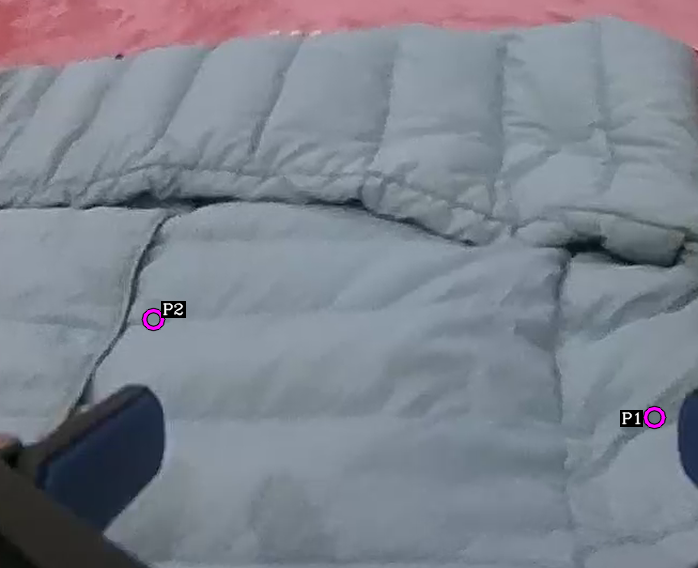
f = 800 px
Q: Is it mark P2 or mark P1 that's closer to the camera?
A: Mark P1.
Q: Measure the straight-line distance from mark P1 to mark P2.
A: 0.157 m.
